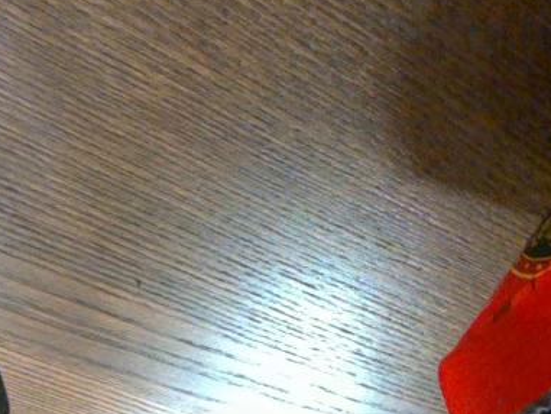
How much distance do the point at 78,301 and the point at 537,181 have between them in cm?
12.3

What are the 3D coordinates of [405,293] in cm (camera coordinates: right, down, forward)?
(3.5, 2.4, 13.1)

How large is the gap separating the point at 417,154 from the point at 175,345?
0.09 meters

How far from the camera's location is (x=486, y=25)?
9.9 cm

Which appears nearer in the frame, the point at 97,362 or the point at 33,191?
the point at 33,191

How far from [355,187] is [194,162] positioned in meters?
0.04

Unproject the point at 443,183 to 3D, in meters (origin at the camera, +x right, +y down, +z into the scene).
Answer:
(0.040, -0.006, 0.116)

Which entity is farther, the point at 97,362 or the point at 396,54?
the point at 97,362

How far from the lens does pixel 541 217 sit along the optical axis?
0.399 feet

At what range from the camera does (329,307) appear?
133 mm

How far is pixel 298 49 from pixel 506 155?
5.5cm

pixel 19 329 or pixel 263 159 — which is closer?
pixel 263 159

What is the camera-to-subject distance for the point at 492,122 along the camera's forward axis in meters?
0.11

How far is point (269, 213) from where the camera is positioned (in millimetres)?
117

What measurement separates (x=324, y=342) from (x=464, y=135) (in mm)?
69

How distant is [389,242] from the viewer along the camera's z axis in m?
0.12

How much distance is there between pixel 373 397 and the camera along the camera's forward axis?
0.15 meters

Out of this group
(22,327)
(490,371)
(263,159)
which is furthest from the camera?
(22,327)

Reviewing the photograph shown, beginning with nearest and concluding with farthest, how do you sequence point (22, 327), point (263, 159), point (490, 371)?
point (490, 371)
point (263, 159)
point (22, 327)

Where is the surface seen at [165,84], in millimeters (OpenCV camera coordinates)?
(-24, -26, 100)

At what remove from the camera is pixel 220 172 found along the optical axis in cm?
11.1

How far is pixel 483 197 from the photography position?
0.12 m
